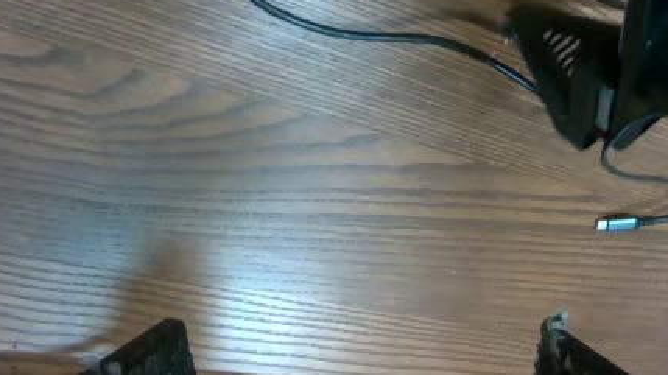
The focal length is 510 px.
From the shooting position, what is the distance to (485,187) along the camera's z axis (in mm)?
343

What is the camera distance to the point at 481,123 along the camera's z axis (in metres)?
0.33

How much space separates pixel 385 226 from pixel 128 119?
0.555 ft

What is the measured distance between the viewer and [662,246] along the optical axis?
15.46 inches

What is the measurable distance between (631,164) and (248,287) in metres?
0.29

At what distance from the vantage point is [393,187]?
0.33 metres

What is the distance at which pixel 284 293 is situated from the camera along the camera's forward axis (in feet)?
1.12

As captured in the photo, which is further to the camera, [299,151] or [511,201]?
[511,201]

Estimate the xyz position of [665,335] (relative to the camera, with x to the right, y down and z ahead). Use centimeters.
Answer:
(29.3, 13.1, 42.7)

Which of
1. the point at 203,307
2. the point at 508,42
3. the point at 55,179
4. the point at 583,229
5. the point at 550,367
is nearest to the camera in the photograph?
the point at 550,367

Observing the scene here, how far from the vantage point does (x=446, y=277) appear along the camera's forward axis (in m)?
0.36

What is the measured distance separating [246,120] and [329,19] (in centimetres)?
7.5

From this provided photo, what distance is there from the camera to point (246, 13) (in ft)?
0.92

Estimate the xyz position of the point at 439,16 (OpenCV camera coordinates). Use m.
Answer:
(0.064, -0.103, 0.298)

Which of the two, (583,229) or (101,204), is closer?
(101,204)

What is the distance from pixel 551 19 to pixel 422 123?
0.10m

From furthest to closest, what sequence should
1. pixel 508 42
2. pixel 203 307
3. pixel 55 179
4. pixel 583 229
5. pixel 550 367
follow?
1. pixel 583 229
2. pixel 203 307
3. pixel 508 42
4. pixel 55 179
5. pixel 550 367

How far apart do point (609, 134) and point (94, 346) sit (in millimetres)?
317

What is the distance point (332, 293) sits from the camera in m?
0.35

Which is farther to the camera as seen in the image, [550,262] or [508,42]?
[550,262]

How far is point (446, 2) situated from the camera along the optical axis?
11.65 inches

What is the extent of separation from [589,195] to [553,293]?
0.270 ft

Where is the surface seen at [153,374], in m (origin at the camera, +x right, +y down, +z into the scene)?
(-0.029, 0.030, 0.083)
